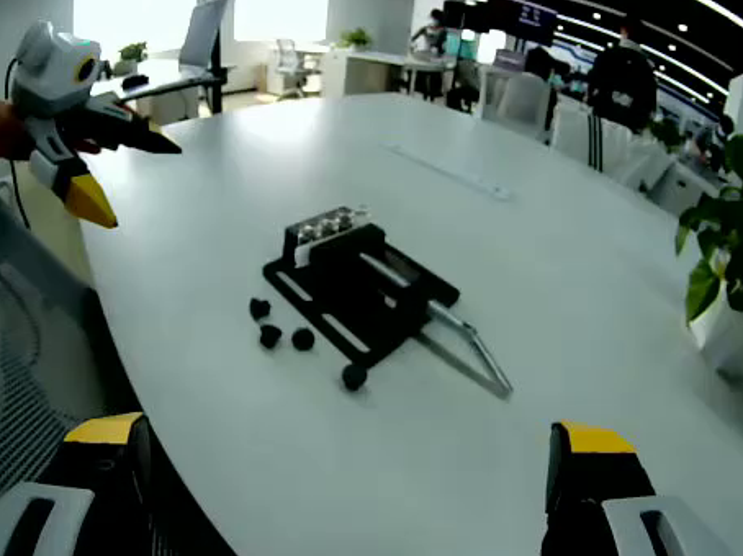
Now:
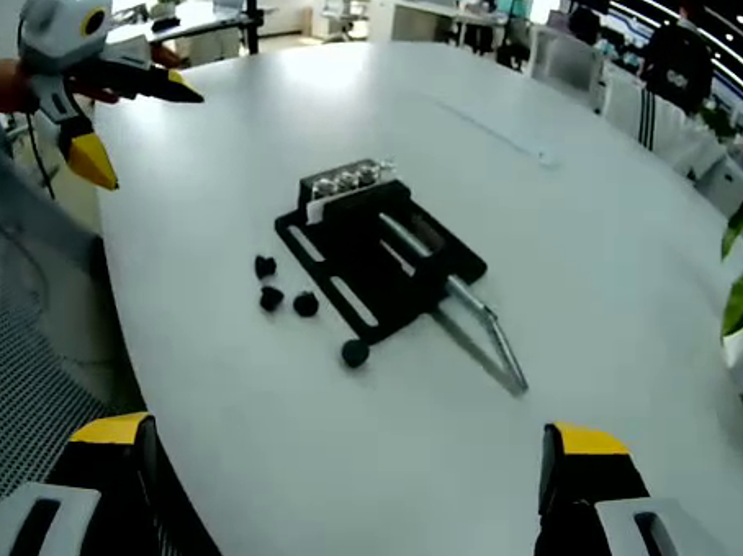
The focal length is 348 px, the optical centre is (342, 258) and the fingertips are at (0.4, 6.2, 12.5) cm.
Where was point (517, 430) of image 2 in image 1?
[508, 431]
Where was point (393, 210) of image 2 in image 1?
[371, 250]
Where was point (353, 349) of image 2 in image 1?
[352, 374]
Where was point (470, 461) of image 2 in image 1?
[471, 460]
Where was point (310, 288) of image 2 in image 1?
[304, 324]
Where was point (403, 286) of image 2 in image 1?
[387, 316]
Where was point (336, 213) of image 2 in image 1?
[320, 256]
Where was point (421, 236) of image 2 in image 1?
[399, 270]
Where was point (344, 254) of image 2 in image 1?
[330, 292]
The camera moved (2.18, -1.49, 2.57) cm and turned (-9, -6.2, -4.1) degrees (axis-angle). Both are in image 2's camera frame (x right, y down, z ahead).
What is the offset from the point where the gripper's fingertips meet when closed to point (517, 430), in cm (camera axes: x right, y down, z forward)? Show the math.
Match in image 1: (508, 431)
Lens distortion: significant, but it mostly cancels in the depth
Corrected for the turn = (508, 431) rotated by (9, 6.2, 4.1) degrees = (533, 387)
Shift in y = 387 - 430 = -43 px
Pixels from centre = 387 - 258 = 129 px
Depth = (focal length * move down - pixels from centre * move ahead) / shift = (348 * (-1.49) - 129 * 2.57) / (-43) = (-518.52 - 331.53) / (-43) = -850.05 / (-43) = 19.8 cm
Right of the camera: about 12.2 cm
Down from the camera: about 11.9 cm
Offset = (right, down, depth) - fingertips = (12.2, 11.9, 19.8) - (0.4, 6.2, 12.5) = (11.8, 5.7, 7.3) cm
Would the fingertips close on that exact spot? no
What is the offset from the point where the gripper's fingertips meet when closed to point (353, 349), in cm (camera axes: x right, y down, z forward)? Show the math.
Match in image 1: (352, 374)
Lens distortion: small
Corrected for the turn = (352, 374) rotated by (9, 6.2, 4.1) degrees = (383, 318)
Shift in y = 318 - 349 = -31 px
Pixels from centre = 318 - 258 = 60 px
Depth = (focal length * move down - pixels from centre * move ahead) / shift = (348 * (-1.49) - 60 * 2.57) / (-31) = (-518.52 - 154.2) / (-31) = -672.72 / (-31) = 21.7 cm
Right of the camera: about 0.8 cm
Down from the camera: about 5.8 cm
Offset = (right, down, depth) - fingertips = (0.8, 5.8, 21.7) - (0.4, 6.2, 12.5) = (0.4, -0.4, 9.2) cm
Would the fingertips close on that exact spot? no
